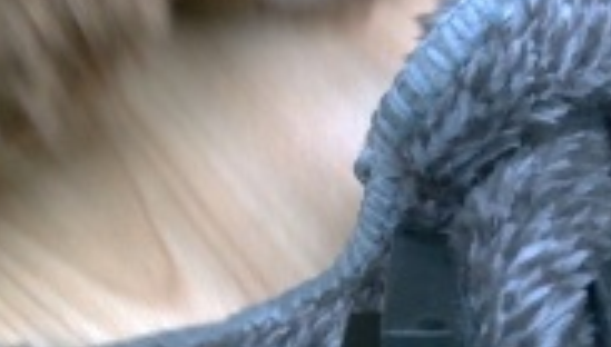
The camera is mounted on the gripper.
As the crow flies, the point at [539, 235] to the grey cloth at pixel [609, 151] is 0.016 m.
From where the picture was taken, the grey cloth at pixel [609, 151] is about 0.086 m away.
The extra depth of the point at [21, 261] over the point at [475, 258] is 0.052 m.
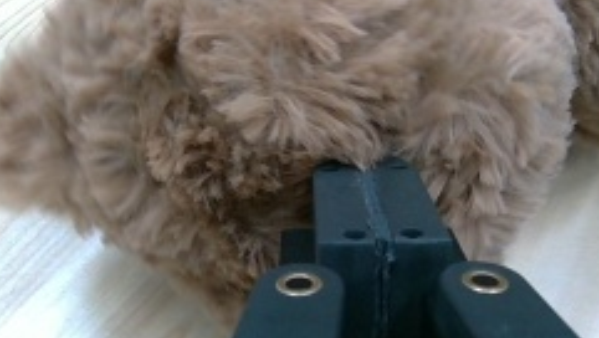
As the crow flies, the point at [500, 309] to the brown plush toy at pixel [299, 83] is 0.057 m.
From where the picture was taken, the brown plush toy at pixel [299, 83] is about 0.105 m away.
The extra depth of the point at [453, 147] over the point at [500, 309] is 0.042 m.
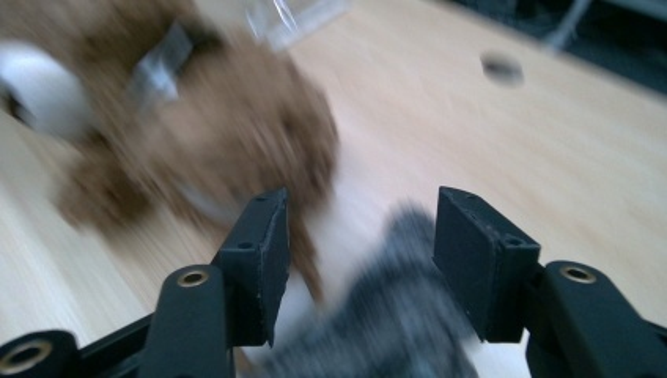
As the crow flies, the bear at pixel [221, 134] to the point at [453, 240] is 0.144 m.
From where the picture was taken, the bear at pixel [221, 134] is about 0.191 m away.
